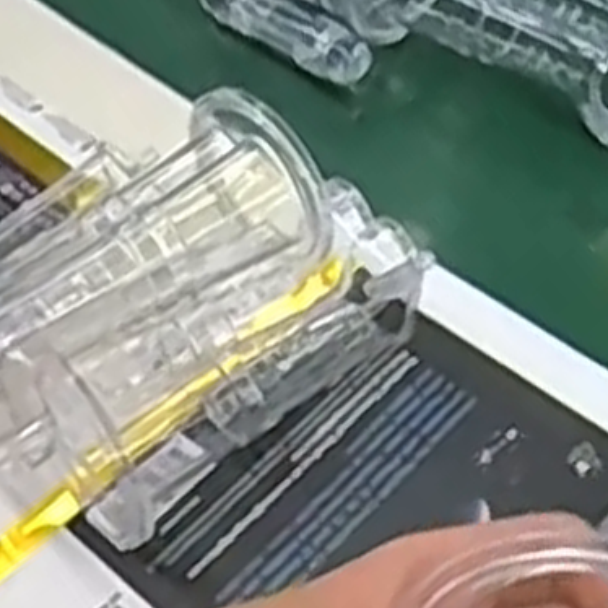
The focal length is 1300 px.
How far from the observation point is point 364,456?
449 millimetres

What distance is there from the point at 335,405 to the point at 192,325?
0.194 ft

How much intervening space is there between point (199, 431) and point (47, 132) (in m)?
0.183

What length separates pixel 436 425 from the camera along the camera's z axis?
0.453 m

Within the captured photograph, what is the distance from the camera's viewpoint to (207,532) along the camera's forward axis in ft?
1.447

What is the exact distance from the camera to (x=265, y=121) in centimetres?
43.3

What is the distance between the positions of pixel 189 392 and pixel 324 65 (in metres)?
0.174

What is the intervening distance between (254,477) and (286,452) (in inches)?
0.55

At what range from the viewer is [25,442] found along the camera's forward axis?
0.393 metres

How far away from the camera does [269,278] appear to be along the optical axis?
1.499 ft

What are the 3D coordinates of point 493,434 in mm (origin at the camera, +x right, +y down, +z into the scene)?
(65, 45, 447)

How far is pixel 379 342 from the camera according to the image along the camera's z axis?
1.544 ft

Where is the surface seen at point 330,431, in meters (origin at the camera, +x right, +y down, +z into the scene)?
(0.010, 0.044, 0.458)

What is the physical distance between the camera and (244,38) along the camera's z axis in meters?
0.600

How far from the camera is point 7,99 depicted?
575 millimetres

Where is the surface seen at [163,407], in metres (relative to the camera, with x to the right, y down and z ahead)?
(-0.047, 0.035, 0.450)
